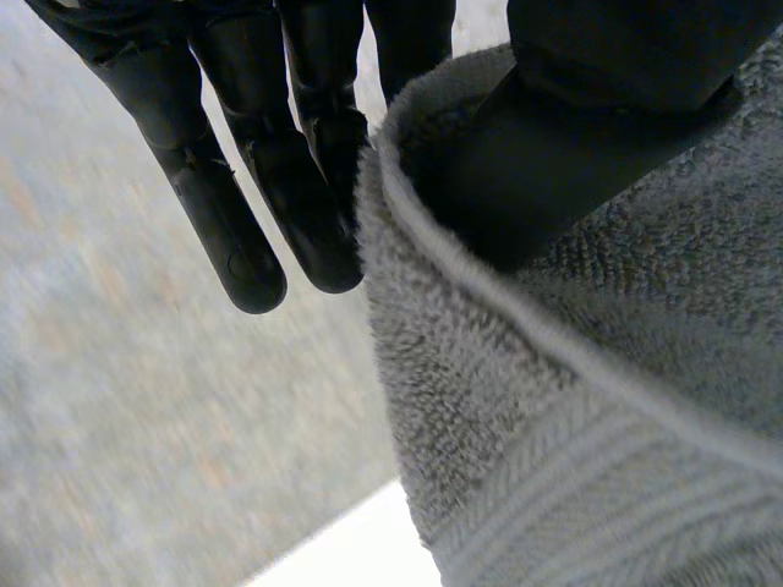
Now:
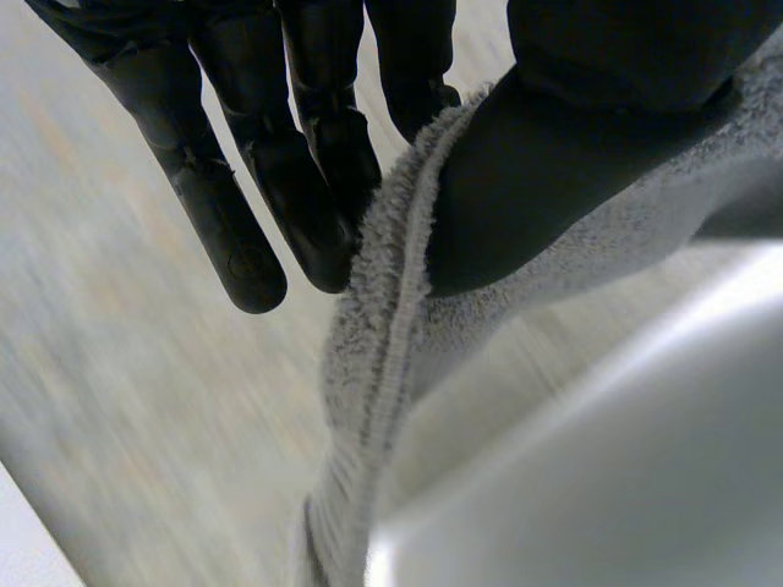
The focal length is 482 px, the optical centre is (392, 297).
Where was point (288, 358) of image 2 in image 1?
[215, 399]
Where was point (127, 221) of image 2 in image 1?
[81, 271]
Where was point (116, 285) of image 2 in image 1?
[65, 327]
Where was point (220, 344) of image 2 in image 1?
[156, 384]
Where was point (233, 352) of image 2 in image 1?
[166, 392]
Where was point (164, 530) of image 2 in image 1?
[87, 548]
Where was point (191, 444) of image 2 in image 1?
[120, 471]
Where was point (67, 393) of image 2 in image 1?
[8, 421]
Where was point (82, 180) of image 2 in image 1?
[42, 232]
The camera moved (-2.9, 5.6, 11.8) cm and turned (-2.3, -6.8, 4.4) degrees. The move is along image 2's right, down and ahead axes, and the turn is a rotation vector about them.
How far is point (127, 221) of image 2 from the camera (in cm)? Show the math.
Same point in image 1: (81, 271)
Lens distortion: small
Corrected for the turn = (81, 271) rotated by (2.3, 6.8, -4.4) degrees = (154, 274)
Parallax in y = 274 - 221 = 53 px
Pixels from centre = 274 - 297 = -23 px
Depth = (focal length * move down - pixels from centre * move ahead) / parallax = (482 * 5.6 - (-23) * 11.8) / 53 = (2699.2 - (-271.4)) / 53 = 2970.6 / 53 = 56.0 cm
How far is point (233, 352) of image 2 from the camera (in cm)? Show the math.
Same point in image 1: (166, 392)
Lens distortion: small
Corrected for the turn = (166, 392) rotated by (2.3, 6.8, -4.4) degrees = (240, 382)
Parallax in y = 382 - 352 = 30 px
Pixels from centre = 382 - 297 = 85 px
Depth = (focal length * move down - pixels from centre * move ahead) / parallax = (482 * 5.6 - 85 * 11.8) / 30 = (2699.2 - 1003) / 30 = 1696.2 / 30 = 56.5 cm
